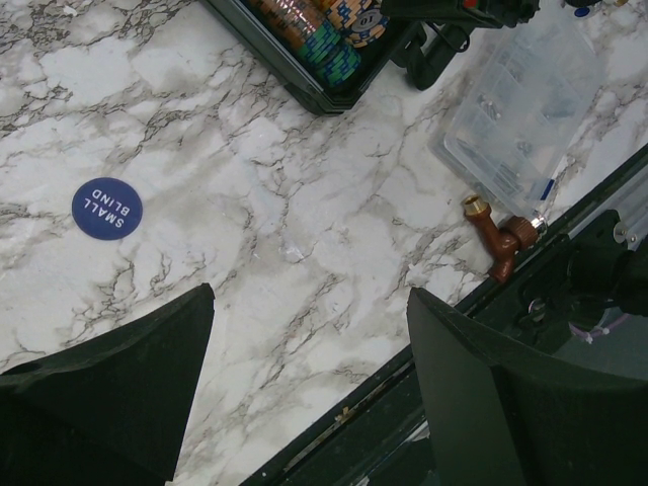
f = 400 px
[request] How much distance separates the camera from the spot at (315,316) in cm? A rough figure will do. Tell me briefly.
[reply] Around 38 cm.
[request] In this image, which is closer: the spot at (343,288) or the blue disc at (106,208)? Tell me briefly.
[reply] The blue disc at (106,208) is closest.
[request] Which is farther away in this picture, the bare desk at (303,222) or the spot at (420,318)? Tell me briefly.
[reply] That's the bare desk at (303,222).
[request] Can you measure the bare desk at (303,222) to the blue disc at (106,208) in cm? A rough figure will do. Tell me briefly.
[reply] My estimate is 16 cm.
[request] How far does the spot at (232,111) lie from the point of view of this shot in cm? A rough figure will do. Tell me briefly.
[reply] It's roughly 33 cm from the lens.
